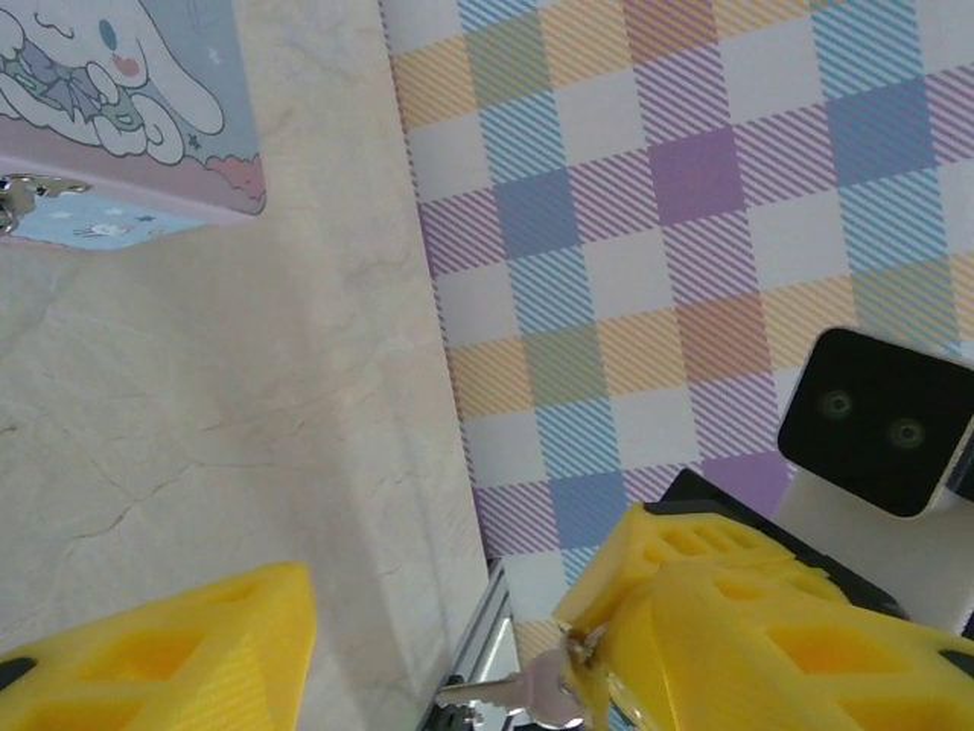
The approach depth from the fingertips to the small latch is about 4 in.
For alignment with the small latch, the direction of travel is left.
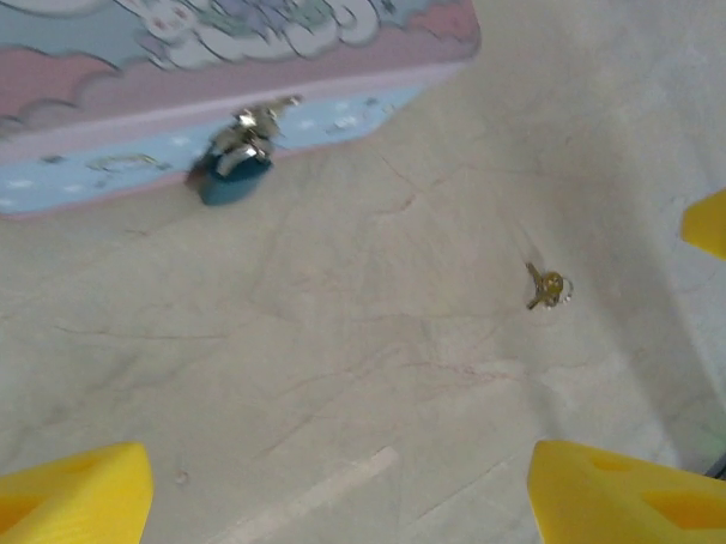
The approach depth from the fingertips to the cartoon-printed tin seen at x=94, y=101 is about 2 in.
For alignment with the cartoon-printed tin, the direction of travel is left.
